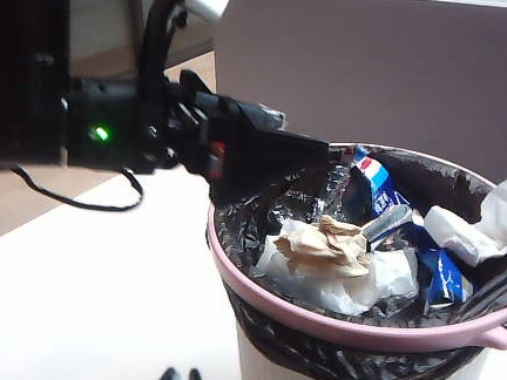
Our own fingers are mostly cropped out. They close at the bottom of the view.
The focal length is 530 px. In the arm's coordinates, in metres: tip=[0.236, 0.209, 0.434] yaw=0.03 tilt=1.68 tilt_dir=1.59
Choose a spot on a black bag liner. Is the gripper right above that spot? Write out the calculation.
Black bag liner: pixel (363, 354)
Where the gripper would land: below the picture
Error right in the picture ≈ 0.073 m
Error up in the picture ≈ 0.169 m
Picture right, in the arm's axes = (cos(yaw), sin(yaw)) = (cos(0.03), sin(0.03)) = (1.000, 0.030)
Picture up, in the arm's axes = (-sin(yaw), cos(yaw)) = (-0.030, 1.000)
Move = error right * picture right + error up * picture up = 0.073 * (1.000, 0.030) + 0.169 * (-0.030, 1.000) = (0.068, 0.171) m
Target = tip + move = (0.236, 0.209) + (0.068, 0.171) = (0.304, 0.380) m
Length of the move = sqrt(0.068^2 + 0.171^2) = 0.184 m
Lined up (within 0.02 m)? 0.184 >= 0.02, so no
